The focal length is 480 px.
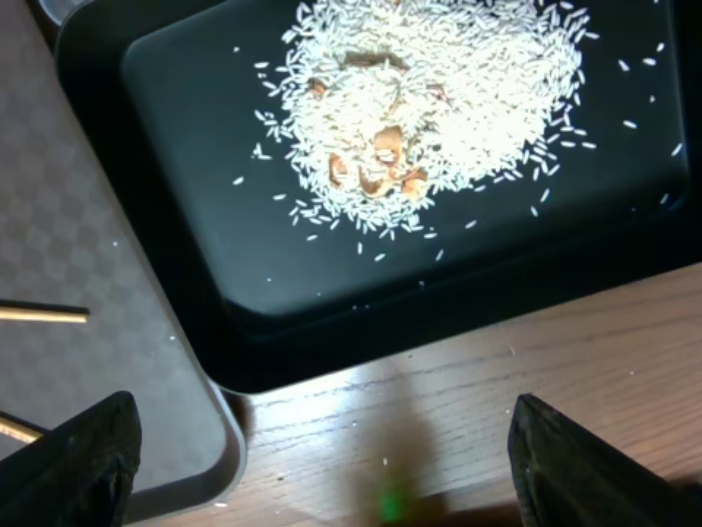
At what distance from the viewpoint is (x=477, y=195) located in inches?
9.77

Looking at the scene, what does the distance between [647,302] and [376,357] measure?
162mm

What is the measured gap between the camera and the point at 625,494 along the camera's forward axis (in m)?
0.066

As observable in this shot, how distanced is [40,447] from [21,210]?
0.218 m

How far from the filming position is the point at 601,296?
0.901 feet

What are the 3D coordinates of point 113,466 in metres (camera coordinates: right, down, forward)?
(-0.048, 0.041, 0.093)

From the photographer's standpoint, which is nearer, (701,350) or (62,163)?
(62,163)

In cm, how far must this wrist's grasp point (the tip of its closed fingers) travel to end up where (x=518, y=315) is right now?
15.6

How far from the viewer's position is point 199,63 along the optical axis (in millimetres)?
222

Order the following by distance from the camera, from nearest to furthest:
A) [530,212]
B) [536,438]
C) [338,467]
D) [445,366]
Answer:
[536,438] → [530,212] → [445,366] → [338,467]

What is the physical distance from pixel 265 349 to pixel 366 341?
0.061m

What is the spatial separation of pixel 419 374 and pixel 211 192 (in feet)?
0.522

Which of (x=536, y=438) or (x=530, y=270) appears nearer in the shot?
(x=536, y=438)

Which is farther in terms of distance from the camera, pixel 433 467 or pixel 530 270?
pixel 433 467

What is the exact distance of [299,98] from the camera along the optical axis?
22.7 centimetres

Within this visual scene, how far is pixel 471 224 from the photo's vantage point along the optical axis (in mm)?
254

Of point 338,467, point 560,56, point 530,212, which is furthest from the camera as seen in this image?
point 338,467

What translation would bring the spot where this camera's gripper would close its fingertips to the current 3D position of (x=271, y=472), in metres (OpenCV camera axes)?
(-0.046, 0.102, 0.213)

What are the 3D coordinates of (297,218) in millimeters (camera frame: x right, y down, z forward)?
(-28, -23, 248)

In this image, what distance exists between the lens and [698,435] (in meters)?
0.311

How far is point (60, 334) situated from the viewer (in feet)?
0.871

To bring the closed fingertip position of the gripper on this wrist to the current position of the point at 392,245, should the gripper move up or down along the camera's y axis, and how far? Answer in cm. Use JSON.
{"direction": "up", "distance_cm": 4.4}

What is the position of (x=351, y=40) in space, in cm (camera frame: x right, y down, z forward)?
(0.0, -10.3, 21.9)

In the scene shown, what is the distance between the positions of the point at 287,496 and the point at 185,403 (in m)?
0.097

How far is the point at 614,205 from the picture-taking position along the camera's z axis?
0.833 ft

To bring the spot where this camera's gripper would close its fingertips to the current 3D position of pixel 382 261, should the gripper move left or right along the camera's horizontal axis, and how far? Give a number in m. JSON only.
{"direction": "right", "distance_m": 0.023}

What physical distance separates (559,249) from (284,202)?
0.484ft
